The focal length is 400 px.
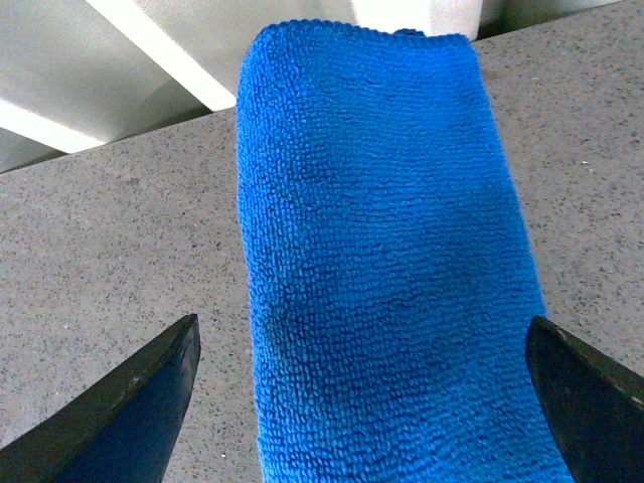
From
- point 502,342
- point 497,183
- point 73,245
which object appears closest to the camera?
point 502,342

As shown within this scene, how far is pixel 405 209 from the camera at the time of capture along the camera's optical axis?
0.129 metres

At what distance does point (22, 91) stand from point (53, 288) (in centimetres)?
15.7

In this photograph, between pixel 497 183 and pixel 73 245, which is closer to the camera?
pixel 497 183

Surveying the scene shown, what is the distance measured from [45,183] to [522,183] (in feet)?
1.297

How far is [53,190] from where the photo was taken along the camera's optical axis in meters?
0.358

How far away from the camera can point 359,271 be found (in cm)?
11.7

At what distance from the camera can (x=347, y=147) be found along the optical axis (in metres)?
0.129

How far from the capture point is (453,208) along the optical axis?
134 mm

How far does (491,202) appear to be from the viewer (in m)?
0.139

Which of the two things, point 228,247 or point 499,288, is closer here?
point 499,288

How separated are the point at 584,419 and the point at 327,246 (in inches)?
2.84

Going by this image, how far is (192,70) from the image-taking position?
0.267 metres

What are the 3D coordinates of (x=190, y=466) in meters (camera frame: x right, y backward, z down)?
(-0.091, -0.278, 0.153)

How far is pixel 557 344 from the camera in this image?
0.089 metres

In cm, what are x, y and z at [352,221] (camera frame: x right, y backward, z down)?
(0.9, -12.2, -0.8)

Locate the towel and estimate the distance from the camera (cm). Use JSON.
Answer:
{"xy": [382, 263], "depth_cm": 12.0}

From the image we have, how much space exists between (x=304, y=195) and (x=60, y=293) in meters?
0.309
